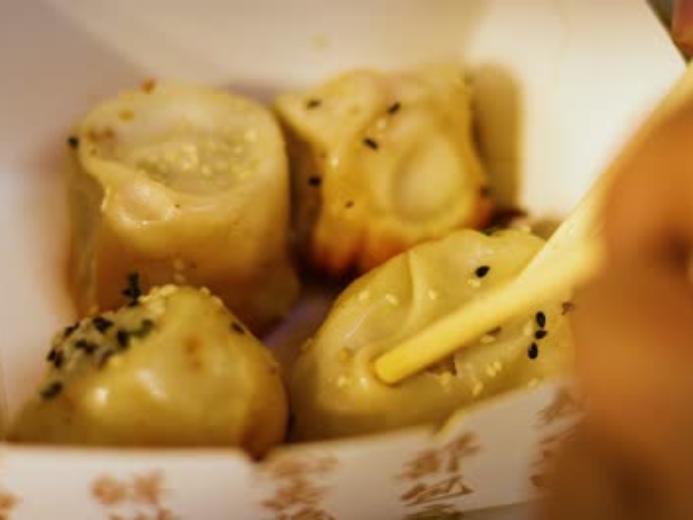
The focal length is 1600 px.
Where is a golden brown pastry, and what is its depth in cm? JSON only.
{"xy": [406, 312], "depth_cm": 31.0}
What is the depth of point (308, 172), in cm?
35.1
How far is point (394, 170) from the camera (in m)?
0.344
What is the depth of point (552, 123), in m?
0.350
